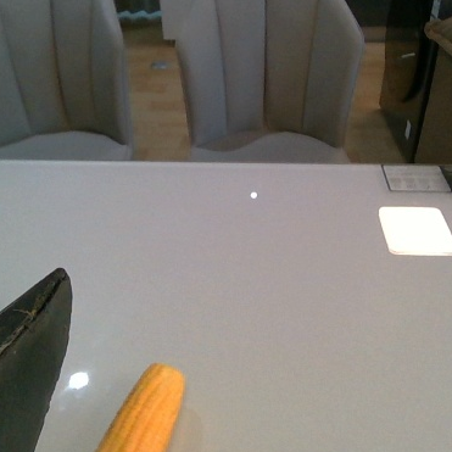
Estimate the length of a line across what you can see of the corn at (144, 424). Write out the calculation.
Real size ≈ 4.5 cm
Edge pixels: (118, 410), (170, 438)
Apparent size = sqrt((170 - 118)^2 + (438 - 410)^2) = 59 px
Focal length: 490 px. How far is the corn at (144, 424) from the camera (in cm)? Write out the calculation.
Depth = focal length * real size / apparent size = 490 * 4.5 / 59 = 37.4 cm
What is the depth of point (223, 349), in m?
0.492
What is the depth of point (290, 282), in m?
0.580
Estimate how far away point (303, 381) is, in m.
0.460
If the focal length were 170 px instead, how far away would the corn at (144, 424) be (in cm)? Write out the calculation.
Depth = focal length * real size / apparent size = 170 * 4.5 / 59 = 13.0 cm
